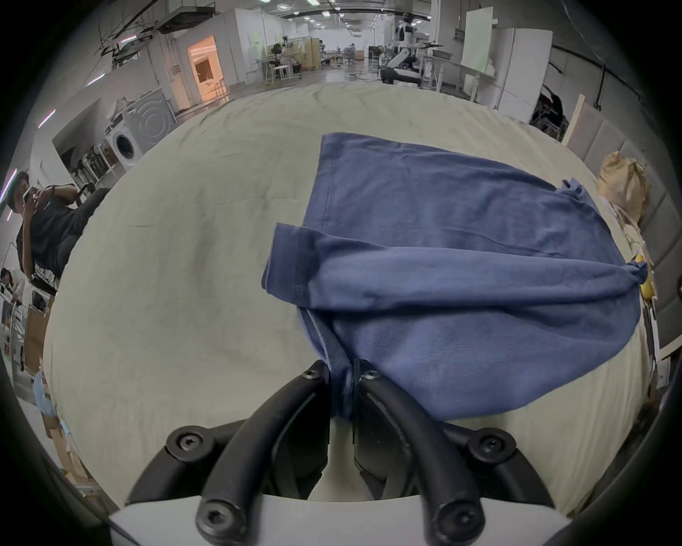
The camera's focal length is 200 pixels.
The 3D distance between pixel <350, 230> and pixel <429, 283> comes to 7.0 centimetres.
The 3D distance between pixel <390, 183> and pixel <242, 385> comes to 20.3 centimetres.
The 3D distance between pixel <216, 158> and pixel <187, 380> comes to 30.5 centimetres.
